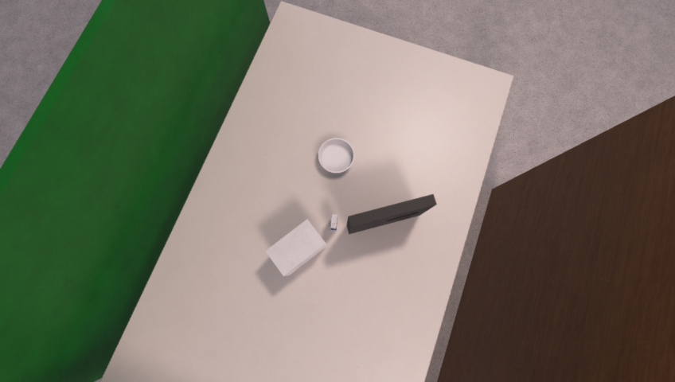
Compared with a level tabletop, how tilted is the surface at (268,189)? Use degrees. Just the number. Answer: 0
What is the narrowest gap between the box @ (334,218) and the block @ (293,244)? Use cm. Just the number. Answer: 3
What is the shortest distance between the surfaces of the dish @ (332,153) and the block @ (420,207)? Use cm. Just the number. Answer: 12
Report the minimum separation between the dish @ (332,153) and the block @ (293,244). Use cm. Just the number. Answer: 13
